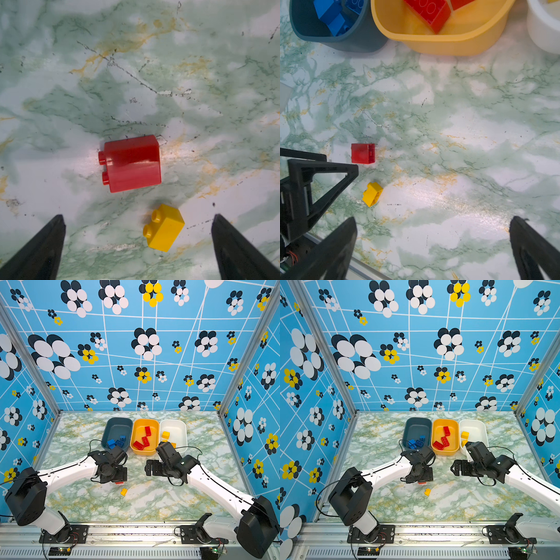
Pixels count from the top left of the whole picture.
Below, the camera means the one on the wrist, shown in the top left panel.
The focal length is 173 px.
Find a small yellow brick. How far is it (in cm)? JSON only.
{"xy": [164, 231], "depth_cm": 14.4}
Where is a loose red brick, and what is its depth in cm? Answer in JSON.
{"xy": [132, 163], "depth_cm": 12.2}
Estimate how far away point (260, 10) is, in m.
0.12
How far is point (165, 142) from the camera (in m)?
0.14
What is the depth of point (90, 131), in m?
0.13
